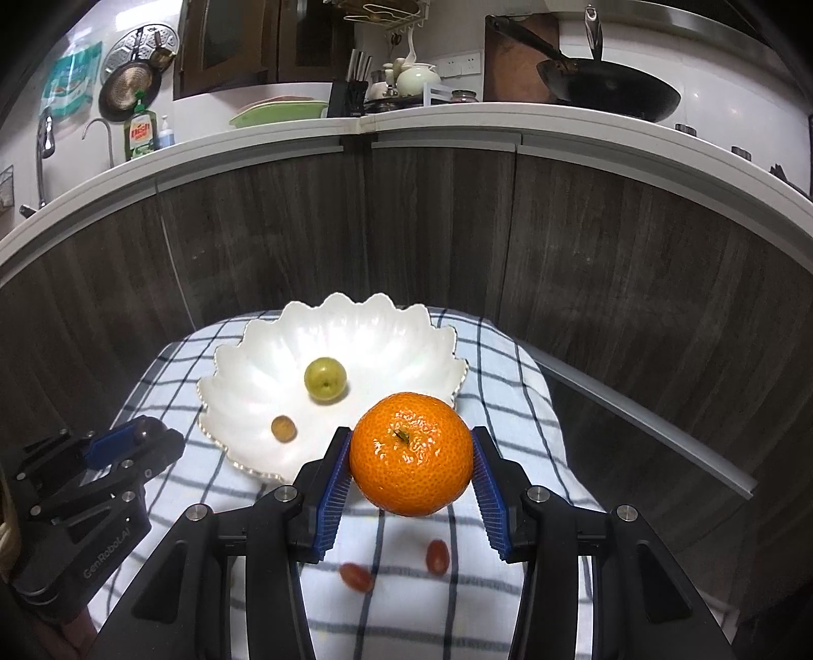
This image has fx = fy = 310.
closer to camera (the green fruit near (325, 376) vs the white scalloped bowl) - The green fruit.
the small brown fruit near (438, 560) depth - 19.6 centimetres.
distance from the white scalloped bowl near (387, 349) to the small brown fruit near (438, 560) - 26.4 centimetres.
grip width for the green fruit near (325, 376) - 4.7 centimetres.
